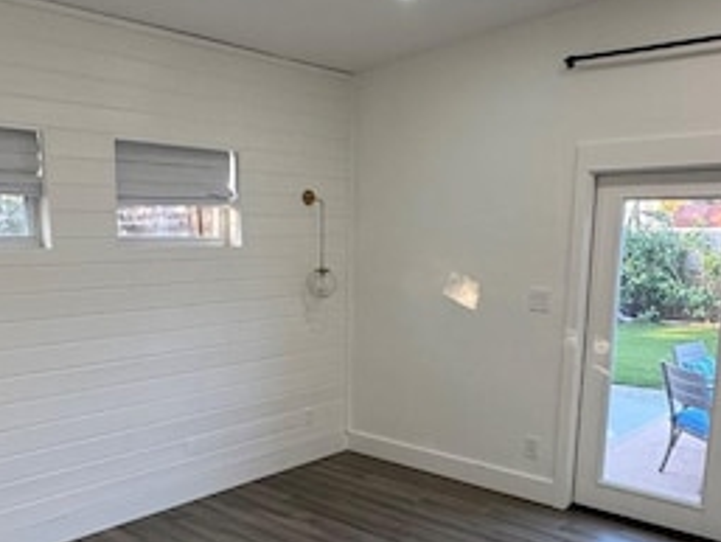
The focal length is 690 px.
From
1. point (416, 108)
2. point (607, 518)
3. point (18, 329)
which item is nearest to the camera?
point (18, 329)

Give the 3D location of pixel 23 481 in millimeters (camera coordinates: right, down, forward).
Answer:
(-1765, 1114, 3412)

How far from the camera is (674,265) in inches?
153

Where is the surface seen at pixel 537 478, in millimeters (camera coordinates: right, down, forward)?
(1104, 1340, 4287)

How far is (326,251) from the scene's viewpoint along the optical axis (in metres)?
5.15

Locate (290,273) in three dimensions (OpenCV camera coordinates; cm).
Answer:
(-51, 6, 488)

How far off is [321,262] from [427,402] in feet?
4.19

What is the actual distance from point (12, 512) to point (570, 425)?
3.18m

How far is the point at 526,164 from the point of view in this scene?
4351 mm

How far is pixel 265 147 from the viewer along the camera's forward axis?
4.67 metres

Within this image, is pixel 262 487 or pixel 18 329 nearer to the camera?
pixel 18 329

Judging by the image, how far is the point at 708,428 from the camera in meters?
3.74

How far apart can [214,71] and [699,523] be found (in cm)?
380

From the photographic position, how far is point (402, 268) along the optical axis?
16.4ft

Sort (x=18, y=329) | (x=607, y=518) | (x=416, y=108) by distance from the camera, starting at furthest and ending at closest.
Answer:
1. (x=416, y=108)
2. (x=607, y=518)
3. (x=18, y=329)

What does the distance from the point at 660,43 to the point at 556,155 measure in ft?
2.45

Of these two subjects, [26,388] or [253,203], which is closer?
[26,388]

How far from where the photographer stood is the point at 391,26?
4281 mm

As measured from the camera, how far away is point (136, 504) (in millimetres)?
3898

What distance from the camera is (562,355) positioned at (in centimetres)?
421

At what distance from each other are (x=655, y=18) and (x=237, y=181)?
2497mm

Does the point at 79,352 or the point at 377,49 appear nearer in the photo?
the point at 79,352

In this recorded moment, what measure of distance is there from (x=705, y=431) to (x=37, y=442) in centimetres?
357
